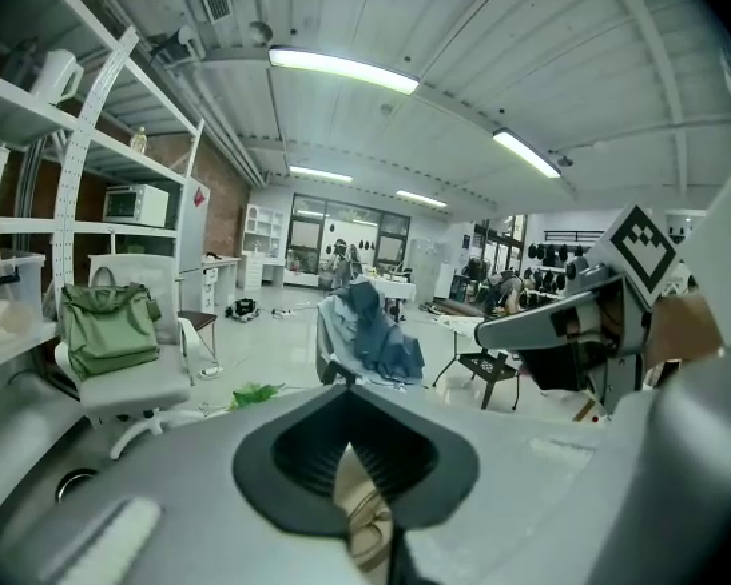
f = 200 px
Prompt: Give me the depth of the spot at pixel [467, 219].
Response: Estimated at 4.58 meters.

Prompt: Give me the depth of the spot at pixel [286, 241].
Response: Estimated at 4.20 meters.

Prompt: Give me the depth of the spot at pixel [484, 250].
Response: Estimated at 4.67 meters.

